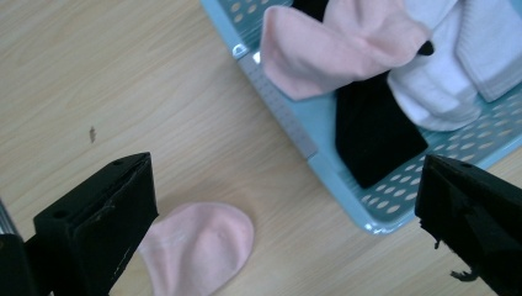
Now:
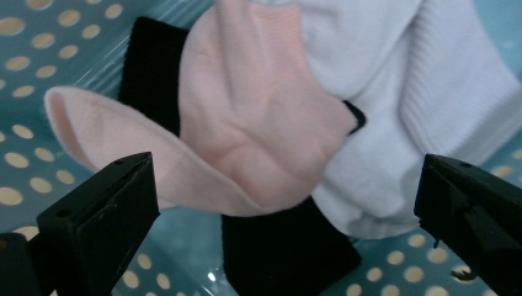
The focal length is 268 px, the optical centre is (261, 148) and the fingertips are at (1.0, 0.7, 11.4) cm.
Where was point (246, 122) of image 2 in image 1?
[369, 33]
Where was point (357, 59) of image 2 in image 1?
[431, 9]
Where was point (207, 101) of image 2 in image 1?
[343, 25]
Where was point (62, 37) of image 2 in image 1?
out of view
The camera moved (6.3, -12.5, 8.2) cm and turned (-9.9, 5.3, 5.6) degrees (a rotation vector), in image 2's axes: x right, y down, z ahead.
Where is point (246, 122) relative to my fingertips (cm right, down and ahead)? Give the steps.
Same point in image 1: (369, 33)
Lens distortion: small
Corrected for the turn = (369, 33) rotated by (9.9, -5.3, -5.6) degrees = (335, -32)
Disparity in y = -32 − 122 = -154 px
Pixels from centre = -32 − 148 = -180 px
Depth = (focal length × move down − pixels from centre × move ahead) ÷ disparity = (268 × (-12.5) − (-180) × 8.2) ÷ (-154) = (-3350 − (-1476)) ÷ (-154) = -1874 ÷ (-154) = 12.2 cm
Right of the camera = (x − centre x) × depth ÷ focal length = (246 − 261) × 12.2 ÷ 268 = -0.7 cm
Down from the camera = (y − centre y) × depth ÷ focal length = (122 − 148) × 12.2 ÷ 268 = -1.2 cm
Offset = (right, down, depth) − fingertips = (-0.7, -1.2, 12.2) − (1.0, 0.7, 11.4) = (-1.7, -1.9, 0.8) cm
Between the fingers? maybe
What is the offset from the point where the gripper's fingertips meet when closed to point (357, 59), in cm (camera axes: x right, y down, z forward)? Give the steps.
Same point in image 1: (431, 9)
Lens distortion: small
Corrected for the turn = (431, 9) rotated by (9.9, -5.3, -5.6) degrees = (398, -63)
Disparity in y = -63 − 59 = -122 px
Pixels from centre = -63 − 148 = -211 px
Depth = (focal length × move down − pixels from centre × move ahead) ÷ disparity = (268 × (-12.5) − (-211) × 8.2) ÷ (-122) = (-3350 − (-1730.2)) ÷ (-122) = -1619.8 ÷ (-122) = 13.3 cm
Right of the camera = (x − centre x) × depth ÷ focal length = (357 − 261) × 13.3 ÷ 268 = 4.8 cm
Down from the camera = (y − centre y) × depth ÷ focal length = (59 − 148) × 13.3 ÷ 268 = -4.4 cm
Offset = (right, down, depth) − fingertips = (4.8, -4.4, 13.3) − (1.0, 0.7, 11.4) = (3.8, -5.1, 1.9) cm
Between the fingers? no
